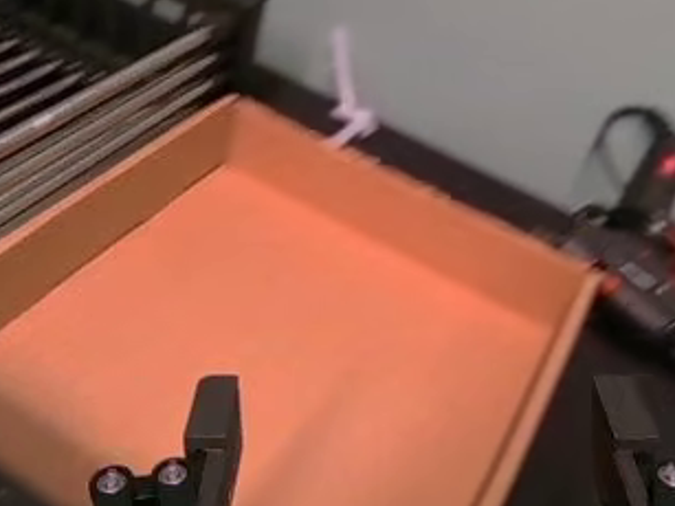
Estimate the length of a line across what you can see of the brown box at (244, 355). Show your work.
Physical size ≈ 20.0 cm
Opposite edges: (8, 240), (509, 486)
Apparent size = √((509 - 8)² + (486 - 240)²) = 558 px
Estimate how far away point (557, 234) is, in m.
0.471
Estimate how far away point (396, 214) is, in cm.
41.7
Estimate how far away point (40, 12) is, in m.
0.499
